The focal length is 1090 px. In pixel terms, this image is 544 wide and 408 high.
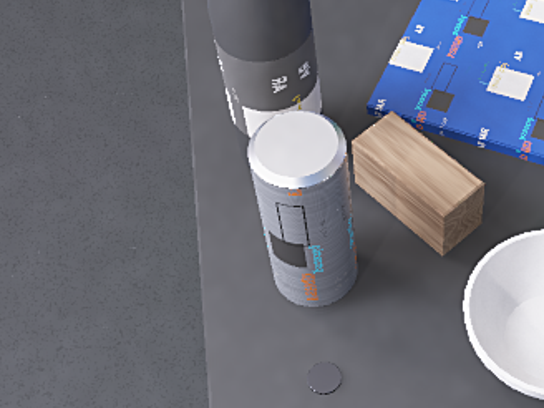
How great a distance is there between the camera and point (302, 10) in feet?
2.080

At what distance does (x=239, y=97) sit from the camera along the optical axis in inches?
26.84

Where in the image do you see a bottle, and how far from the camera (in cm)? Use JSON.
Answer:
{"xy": [257, 2], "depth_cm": 61.7}

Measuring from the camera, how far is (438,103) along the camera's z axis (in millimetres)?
750

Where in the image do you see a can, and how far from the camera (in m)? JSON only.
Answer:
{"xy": [306, 206], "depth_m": 0.585}

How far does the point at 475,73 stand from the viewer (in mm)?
762

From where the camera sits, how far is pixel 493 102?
29.35 inches
